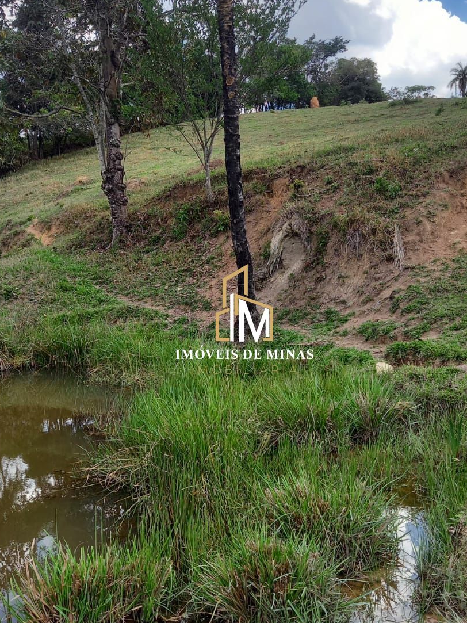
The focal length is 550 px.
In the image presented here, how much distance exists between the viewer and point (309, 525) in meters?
4.15

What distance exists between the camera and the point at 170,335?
1071 cm

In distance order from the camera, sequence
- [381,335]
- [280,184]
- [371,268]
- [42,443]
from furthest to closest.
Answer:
1. [280,184]
2. [371,268]
3. [381,335]
4. [42,443]

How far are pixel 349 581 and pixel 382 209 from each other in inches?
393

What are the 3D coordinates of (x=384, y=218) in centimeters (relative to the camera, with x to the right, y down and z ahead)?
(338, -208, 1231)

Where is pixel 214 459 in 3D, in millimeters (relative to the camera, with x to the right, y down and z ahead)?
(-176, 1408, 5215)

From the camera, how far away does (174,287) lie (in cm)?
1458

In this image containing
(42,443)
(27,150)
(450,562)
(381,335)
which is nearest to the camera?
(450,562)

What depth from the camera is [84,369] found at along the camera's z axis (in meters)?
9.99

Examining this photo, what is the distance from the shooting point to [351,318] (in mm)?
10822

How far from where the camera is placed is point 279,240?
13577mm

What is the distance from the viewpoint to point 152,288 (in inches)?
583

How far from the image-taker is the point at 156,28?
15378 millimetres

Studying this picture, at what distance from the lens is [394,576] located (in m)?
4.00

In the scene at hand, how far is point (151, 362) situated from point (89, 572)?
5.57m

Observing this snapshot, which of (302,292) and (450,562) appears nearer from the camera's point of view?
(450,562)

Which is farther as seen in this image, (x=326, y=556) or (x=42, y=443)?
(x=42, y=443)

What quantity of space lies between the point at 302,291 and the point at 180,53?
8.18 meters

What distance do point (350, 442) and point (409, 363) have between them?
9.03 feet

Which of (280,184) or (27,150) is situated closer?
(280,184)

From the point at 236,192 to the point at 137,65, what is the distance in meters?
8.97

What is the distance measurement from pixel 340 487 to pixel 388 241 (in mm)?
8318

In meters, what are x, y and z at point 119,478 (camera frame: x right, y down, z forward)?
(-1.15, 1.69, 5.58)
